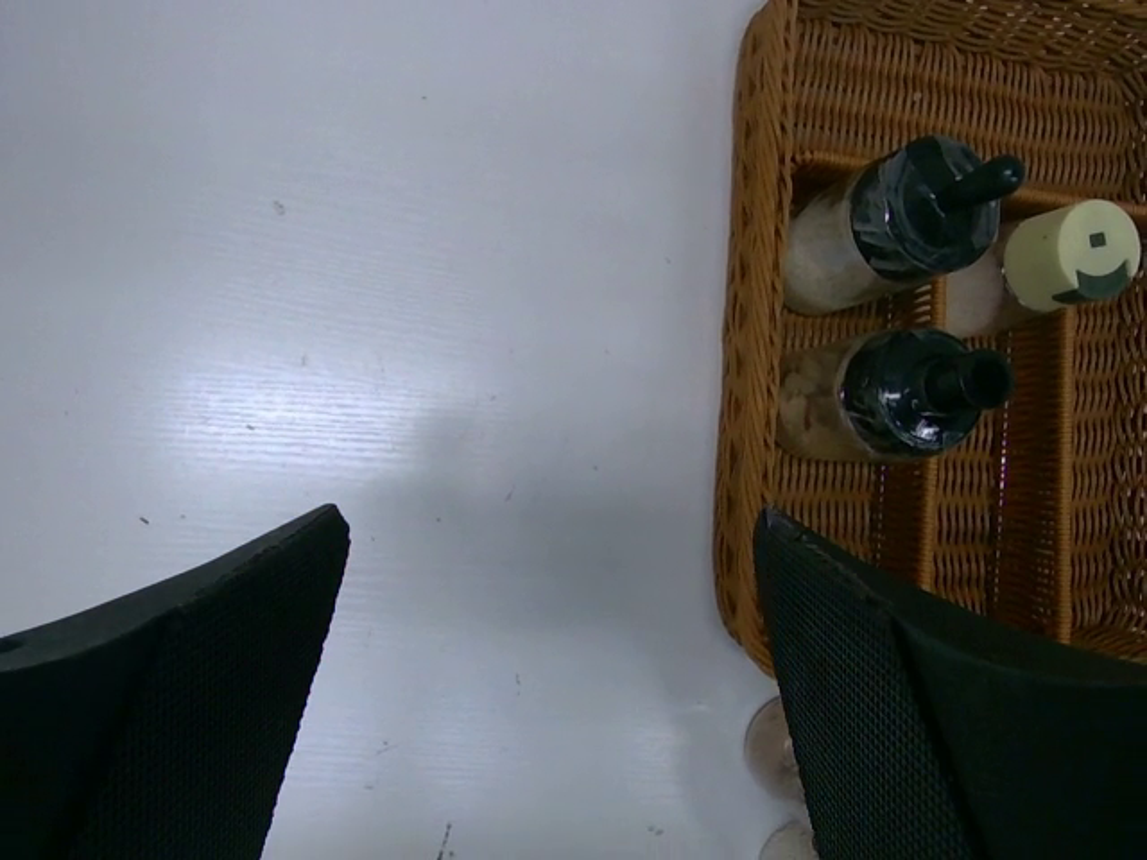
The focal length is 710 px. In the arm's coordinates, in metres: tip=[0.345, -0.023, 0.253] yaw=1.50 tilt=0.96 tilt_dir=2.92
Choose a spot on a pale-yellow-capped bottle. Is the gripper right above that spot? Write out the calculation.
Pale-yellow-capped bottle: at (1070, 251)
Spot straight below the gripper: (474, 491)
Error right in the picture ≈ 0.267 m
Error up in the picture ≈ 0.113 m
Picture right, in the arm's axes = (cos(yaw), sin(yaw)) = (cos(1.50), sin(1.50)) = (0.071, 0.997)
Picture up, in the arm's axes = (-sin(yaw), cos(yaw)) = (-0.997, 0.071)
Move = error right × picture right + error up × picture up = 0.267 × (0.071, 0.997) + 0.113 × (-0.997, 0.071) = (-0.094, 0.274) m
Goal = tip + move = (0.345, -0.023) + (-0.094, 0.274) = (0.251, 0.251) m
Length of the move = √((-0.094)² + 0.274²) = 0.290 m
Lined up (within 0.02 m)? 0.290 ≥ 0.02, so no
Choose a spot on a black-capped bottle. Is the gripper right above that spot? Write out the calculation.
Black-capped bottle: at (905, 197)
Spot straight below the gripper: (474, 491)
Error right in the picture ≈ 0.176 m
Error up in the picture ≈ 0.129 m
Picture right, in the arm's axes = (cos(yaw), sin(yaw)) = (cos(1.50), sin(1.50)) = (0.071, 0.997)
Picture up, in the arm's axes = (-sin(yaw), cos(yaw)) = (-0.997, 0.071)
Move = error right × picture right + error up × picture up = 0.176 × (0.071, 0.997) + 0.129 × (-0.997, 0.071) = (-0.116, 0.185) m
Goal = tip + move = (0.345, -0.023) + (-0.116, 0.185) = (0.229, 0.162) m
Length of the move = √((-0.116)² + 0.185²) = 0.218 m
Lined up (within 0.02 m)? 0.218 ≥ 0.02, so no
